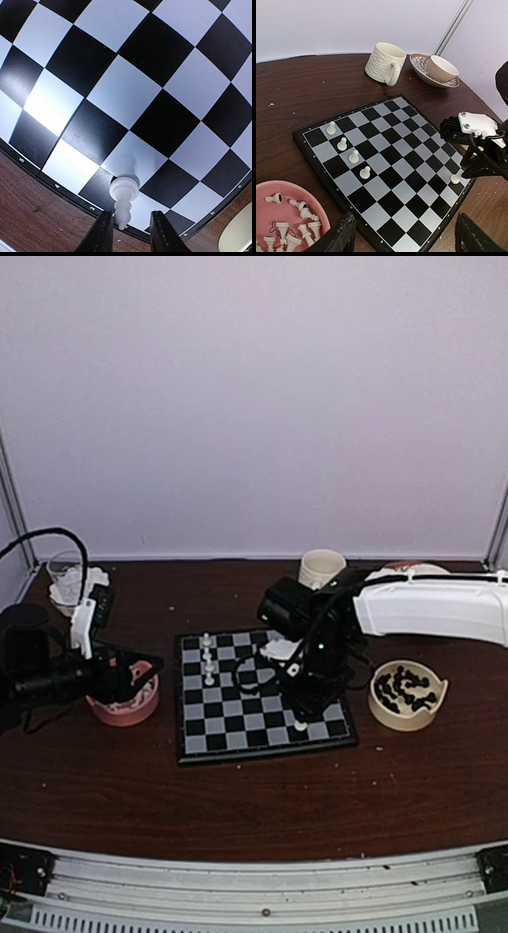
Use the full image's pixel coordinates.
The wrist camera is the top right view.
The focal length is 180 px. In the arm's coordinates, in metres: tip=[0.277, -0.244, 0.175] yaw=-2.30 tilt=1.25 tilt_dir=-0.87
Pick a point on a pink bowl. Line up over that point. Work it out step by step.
Pink bowl: pixel (279, 185)
Spot straight below the gripper: (358, 249)
Error right in the image ≈ -0.120 m
Error up in the image ≈ 0.049 m
Image right, in the arm's axes = (cos(yaw), sin(yaw)) = (cos(-2.30), sin(-2.30)) = (-0.666, -0.746)
Image up, in the arm's axes = (-sin(yaw), cos(yaw)) = (0.746, -0.666)
Move = error right × image right + error up × image up = -0.120 × (-0.666, -0.746) + 0.049 × (0.746, -0.666) = (0.116, 0.057) m
Goal = tip + move = (0.277, -0.244) + (0.116, 0.057) = (0.393, -0.187) m
Distance to move = √(0.116² + 0.057²) = 0.129 m
Already lined up (within 0.02 m)? 0.129 ≥ 0.02, so no
